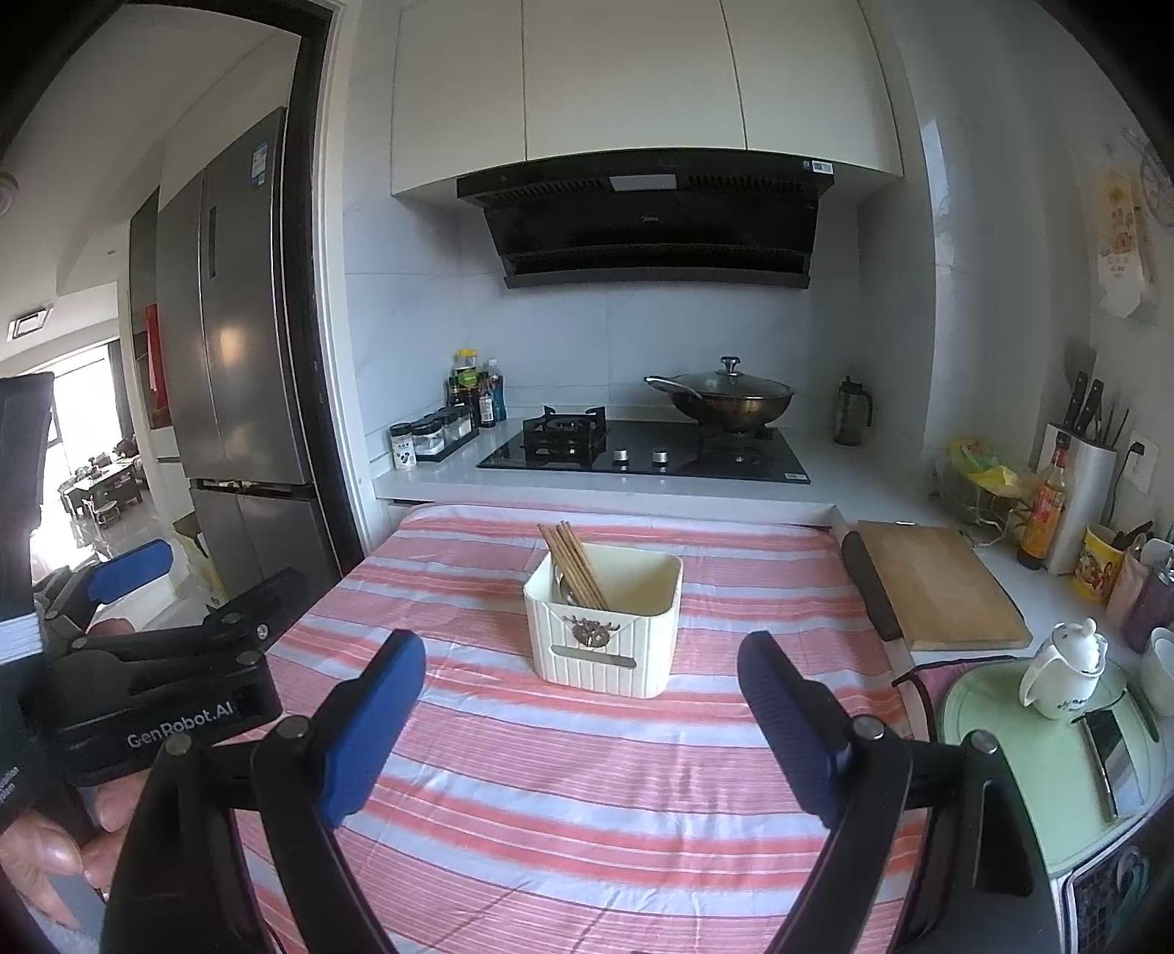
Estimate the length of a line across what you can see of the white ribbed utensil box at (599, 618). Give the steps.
Actual span ~ 15.9 cm
Endpoints: (526, 611), (677, 627)
Apparent span = sqrt((677 - 526)**2 + (627 - 611)**2) = 152 px
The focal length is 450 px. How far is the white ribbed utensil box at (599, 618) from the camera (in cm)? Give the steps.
Distance = focal length * actual span / apparent span = 450 * 15.9 / 152 = 47.1 cm
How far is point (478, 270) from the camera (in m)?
1.307
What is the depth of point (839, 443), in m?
1.133
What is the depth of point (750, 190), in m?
0.836
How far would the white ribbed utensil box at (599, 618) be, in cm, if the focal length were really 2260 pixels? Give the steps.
Distance = focal length * actual span / apparent span = 2260 * 15.9 / 152 = 236.4 cm
